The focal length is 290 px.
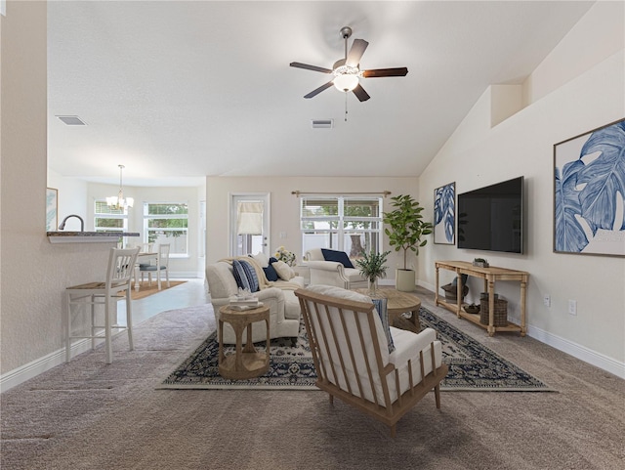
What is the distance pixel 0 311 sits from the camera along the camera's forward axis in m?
2.09

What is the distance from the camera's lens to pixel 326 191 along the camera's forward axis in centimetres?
653

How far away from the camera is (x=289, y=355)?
2.71m

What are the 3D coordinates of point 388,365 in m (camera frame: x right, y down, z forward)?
(0.38, 0.65, 1.45)

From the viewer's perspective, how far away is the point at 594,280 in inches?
100

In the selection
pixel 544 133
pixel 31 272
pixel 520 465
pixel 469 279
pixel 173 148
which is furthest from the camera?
pixel 173 148

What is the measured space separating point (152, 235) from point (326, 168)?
5318mm

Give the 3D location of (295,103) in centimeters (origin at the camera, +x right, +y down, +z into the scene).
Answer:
(-26, -198, 434)

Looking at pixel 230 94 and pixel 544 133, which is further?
pixel 230 94

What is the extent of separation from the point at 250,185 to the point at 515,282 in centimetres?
517

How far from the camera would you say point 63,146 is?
209 inches

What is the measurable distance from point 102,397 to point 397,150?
549 centimetres

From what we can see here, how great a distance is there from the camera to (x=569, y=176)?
2.75 m

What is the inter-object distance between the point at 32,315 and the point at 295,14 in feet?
11.9

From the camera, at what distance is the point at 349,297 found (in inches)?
57.5

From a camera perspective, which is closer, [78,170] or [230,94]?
[230,94]

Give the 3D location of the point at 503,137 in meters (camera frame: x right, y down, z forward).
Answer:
(2.45, -1.25, 3.72)

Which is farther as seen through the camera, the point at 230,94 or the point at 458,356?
the point at 230,94

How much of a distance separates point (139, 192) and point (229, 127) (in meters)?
4.65

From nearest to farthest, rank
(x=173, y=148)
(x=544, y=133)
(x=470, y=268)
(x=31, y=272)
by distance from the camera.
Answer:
(x=31, y=272)
(x=544, y=133)
(x=470, y=268)
(x=173, y=148)

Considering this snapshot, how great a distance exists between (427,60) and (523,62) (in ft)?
3.90

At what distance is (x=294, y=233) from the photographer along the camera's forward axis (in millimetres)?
6516

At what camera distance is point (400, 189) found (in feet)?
21.4
